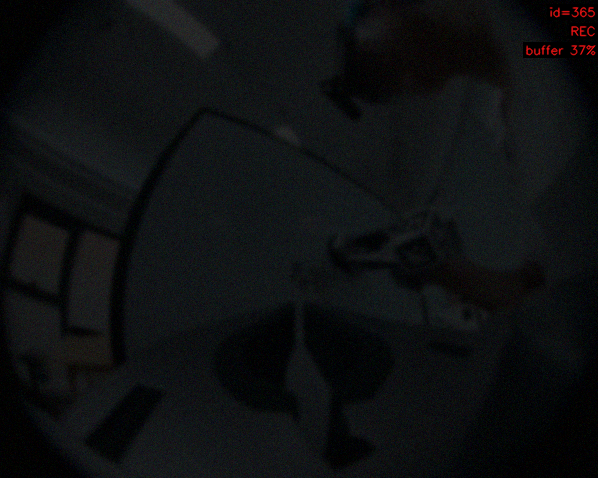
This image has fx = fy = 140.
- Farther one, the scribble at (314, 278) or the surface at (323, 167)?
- The surface at (323, 167).
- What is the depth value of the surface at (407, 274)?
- 21.5 cm.
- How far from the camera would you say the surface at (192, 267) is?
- 16.3 cm.
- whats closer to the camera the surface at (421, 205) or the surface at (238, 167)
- The surface at (238, 167).
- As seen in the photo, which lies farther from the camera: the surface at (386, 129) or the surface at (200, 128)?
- The surface at (386, 129).
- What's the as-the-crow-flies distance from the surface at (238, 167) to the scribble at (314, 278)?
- 27.4 cm.
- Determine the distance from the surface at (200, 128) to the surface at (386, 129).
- 259.6 cm.
